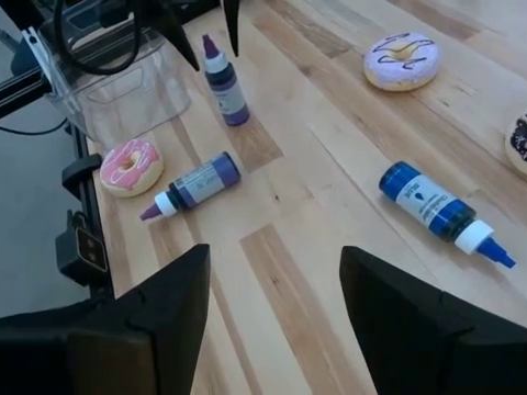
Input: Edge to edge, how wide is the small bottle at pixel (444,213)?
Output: 3.3 cm
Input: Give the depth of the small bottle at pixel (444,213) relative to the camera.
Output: 28.8 cm
